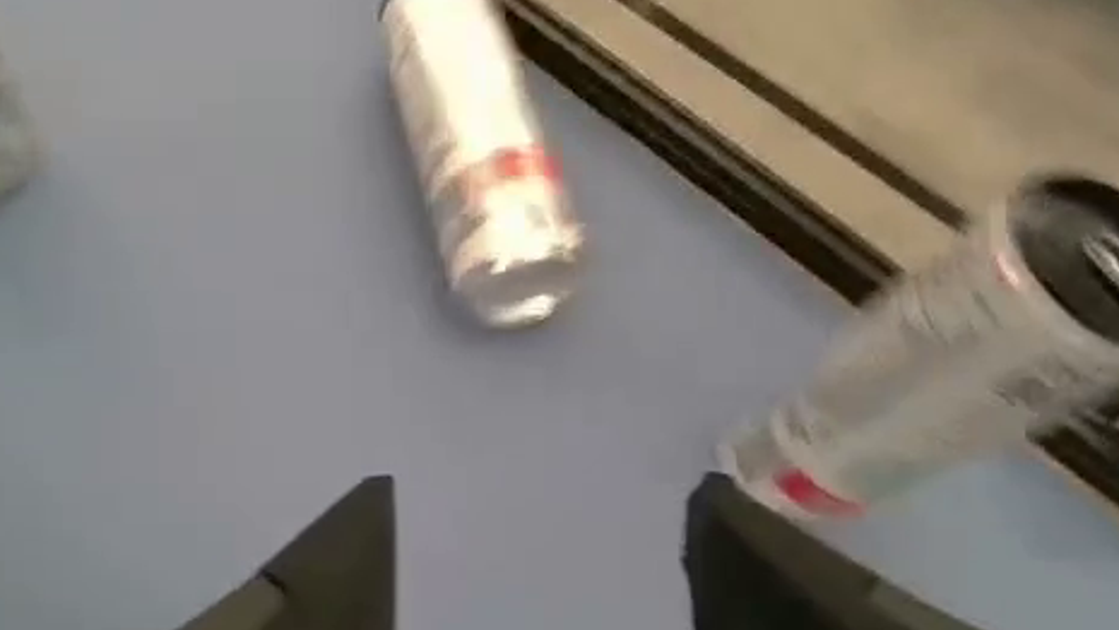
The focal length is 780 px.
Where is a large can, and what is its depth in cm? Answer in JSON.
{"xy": [1040, 318], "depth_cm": 18.6}
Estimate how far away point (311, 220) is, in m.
0.334
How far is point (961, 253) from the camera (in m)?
0.202
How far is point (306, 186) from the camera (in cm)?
34.3
